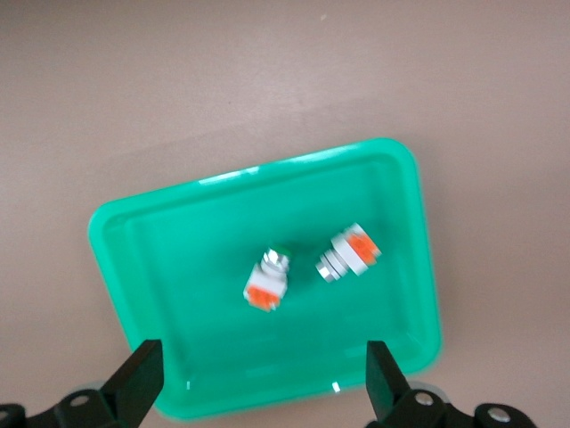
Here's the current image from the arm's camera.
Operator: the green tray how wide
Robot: 330 millimeters
